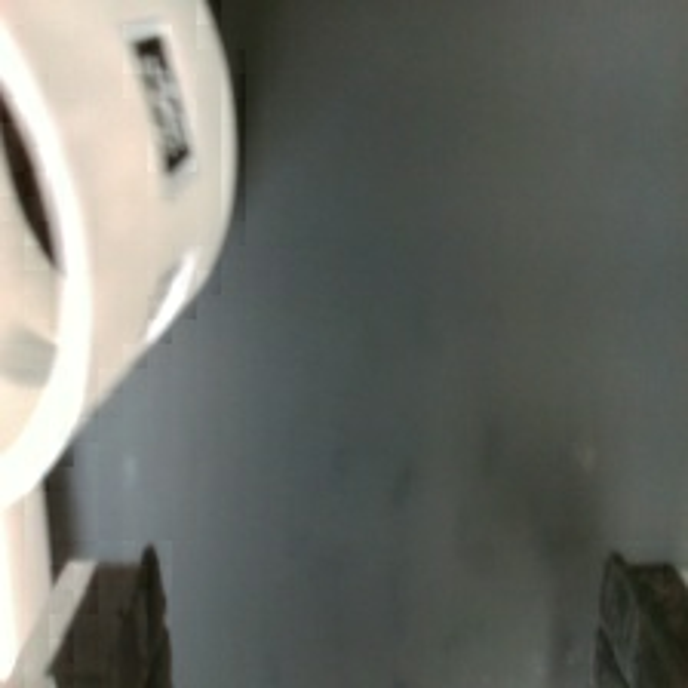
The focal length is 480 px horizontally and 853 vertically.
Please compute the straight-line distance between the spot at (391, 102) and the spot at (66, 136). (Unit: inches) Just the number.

4.8

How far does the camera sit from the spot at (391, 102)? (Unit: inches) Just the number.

7.3

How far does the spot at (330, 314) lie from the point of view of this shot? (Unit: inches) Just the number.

7.9

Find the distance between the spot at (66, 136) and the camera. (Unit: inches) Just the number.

3.5

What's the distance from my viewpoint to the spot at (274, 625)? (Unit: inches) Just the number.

9.0

